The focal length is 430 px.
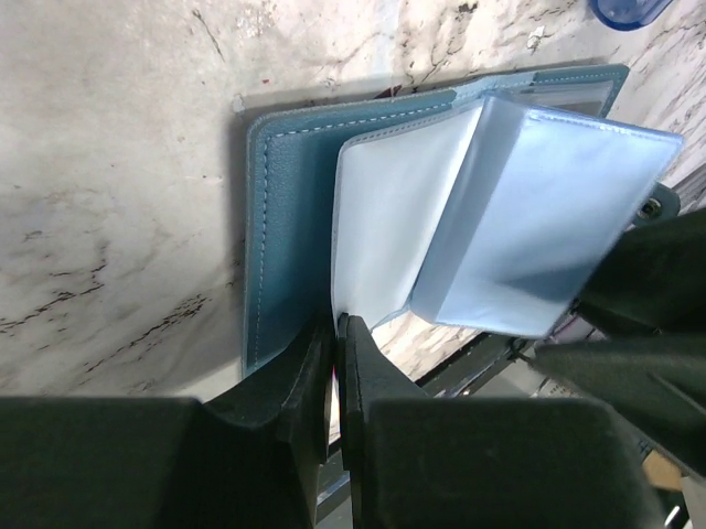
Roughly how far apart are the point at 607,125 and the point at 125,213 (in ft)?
0.431

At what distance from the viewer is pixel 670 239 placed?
159 millimetres

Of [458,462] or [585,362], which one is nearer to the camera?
[458,462]

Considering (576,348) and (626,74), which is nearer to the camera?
(576,348)

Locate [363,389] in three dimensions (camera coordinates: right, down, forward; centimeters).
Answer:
(0.1, 2.3, 8.4)

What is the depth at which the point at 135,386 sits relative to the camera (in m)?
0.115

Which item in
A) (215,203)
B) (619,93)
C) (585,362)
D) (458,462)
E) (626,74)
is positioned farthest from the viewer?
(619,93)

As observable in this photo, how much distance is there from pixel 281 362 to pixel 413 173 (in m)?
0.065

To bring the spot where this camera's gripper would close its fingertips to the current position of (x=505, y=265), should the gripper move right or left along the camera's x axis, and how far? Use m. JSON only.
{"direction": "right", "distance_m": 0.063}

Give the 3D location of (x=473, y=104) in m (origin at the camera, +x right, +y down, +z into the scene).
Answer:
(0.035, -0.050, 0.129)

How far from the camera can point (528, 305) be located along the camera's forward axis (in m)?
0.179

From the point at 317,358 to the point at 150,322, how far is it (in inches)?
1.63

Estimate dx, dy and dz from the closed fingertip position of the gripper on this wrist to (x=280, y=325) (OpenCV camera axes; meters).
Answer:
(-0.017, -0.002, -0.017)

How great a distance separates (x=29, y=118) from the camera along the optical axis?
0.063 metres

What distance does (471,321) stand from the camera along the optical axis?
184mm

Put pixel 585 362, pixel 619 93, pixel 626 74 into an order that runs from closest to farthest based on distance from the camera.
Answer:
pixel 585 362 → pixel 626 74 → pixel 619 93

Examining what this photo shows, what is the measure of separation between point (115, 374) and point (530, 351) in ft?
1.501

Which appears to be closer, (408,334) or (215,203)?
(215,203)

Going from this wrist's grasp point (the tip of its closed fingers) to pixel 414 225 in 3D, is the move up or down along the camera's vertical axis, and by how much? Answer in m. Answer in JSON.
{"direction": "up", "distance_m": 0.034}

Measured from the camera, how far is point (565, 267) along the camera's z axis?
165 mm

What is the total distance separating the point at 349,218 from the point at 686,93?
0.928 feet

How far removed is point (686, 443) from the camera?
152mm

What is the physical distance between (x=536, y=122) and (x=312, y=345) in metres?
0.091

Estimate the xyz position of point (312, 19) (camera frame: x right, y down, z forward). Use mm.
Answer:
(-8, -48, 82)

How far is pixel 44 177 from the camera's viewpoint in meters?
0.069

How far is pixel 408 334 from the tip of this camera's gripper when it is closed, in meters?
0.084

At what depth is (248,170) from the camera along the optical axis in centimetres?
9.2
